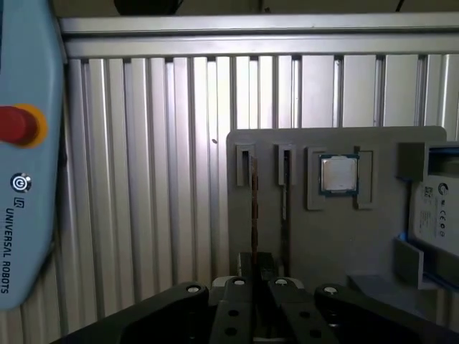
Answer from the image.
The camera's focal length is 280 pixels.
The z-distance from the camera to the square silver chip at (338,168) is 10.0in.
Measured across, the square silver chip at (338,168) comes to 1.3in.
